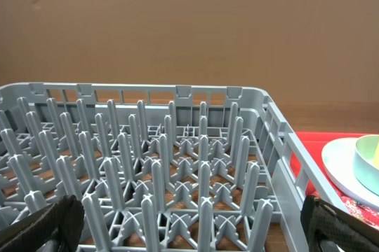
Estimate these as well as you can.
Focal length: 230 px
1. From the tips of the fingers, how far forward along the approach axis is the plate @ (344, 168)?
21.4 centimetres.
2. Is the plate @ (344, 168) left or right of the robot hand?
Right.
